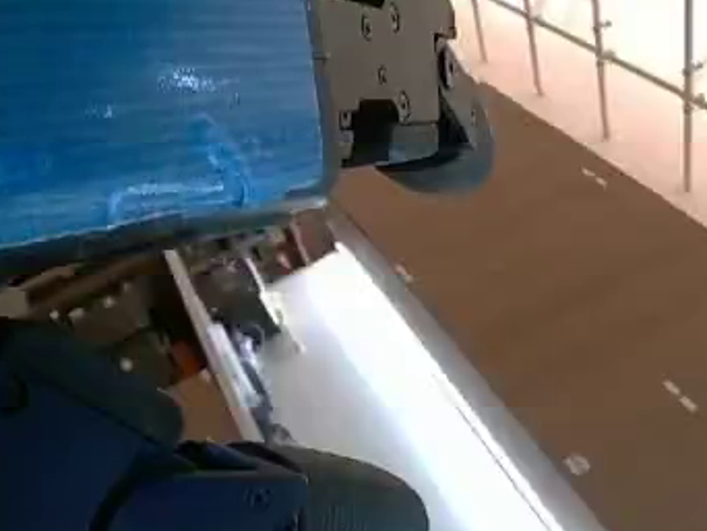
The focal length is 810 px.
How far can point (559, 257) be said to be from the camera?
2.417 metres

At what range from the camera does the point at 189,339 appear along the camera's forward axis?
2684 mm

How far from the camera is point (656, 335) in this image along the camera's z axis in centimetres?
207.8

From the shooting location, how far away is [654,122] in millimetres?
3488

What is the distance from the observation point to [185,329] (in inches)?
107.04

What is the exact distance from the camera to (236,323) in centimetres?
287.3

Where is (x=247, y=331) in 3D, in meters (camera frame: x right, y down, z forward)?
(-0.379, 0.239, 2.869)

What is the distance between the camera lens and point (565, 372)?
2.066 m

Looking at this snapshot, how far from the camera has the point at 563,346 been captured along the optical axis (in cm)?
214.3

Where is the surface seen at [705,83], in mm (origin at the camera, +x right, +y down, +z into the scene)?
(1387, -709, 3296)

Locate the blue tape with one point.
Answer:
[50, 29]

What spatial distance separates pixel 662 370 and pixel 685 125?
1704 mm
